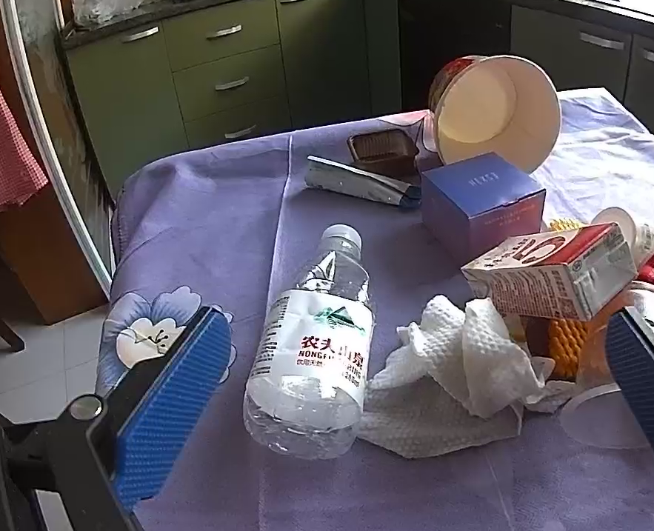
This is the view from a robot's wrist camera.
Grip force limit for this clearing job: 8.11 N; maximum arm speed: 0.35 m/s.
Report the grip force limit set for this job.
The grip force limit is 8.11 N.
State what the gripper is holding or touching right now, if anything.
Nothing; the jaws are open
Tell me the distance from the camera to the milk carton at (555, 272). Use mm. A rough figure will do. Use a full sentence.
Measured from the camera, the milk carton at (555, 272) is 225 mm away.
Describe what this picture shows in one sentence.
An open gripper with blue pads faces a table with a purple cloth, cluttered with a plastic water bottle, crumpled tissue, boxes, a tipped paper tub and other empty packaging, with green kitchen cabinets behind.
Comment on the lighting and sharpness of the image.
The scene is lit well enough to see the objects clearly, with brighter light at the upper right and a slightly soft, grainy look.
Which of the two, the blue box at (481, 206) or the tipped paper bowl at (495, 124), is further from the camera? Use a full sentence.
From the camera's viewpoint, the farther of the blue box at (481, 206) and the tipped paper bowl at (495, 124) is the tipped paper bowl.
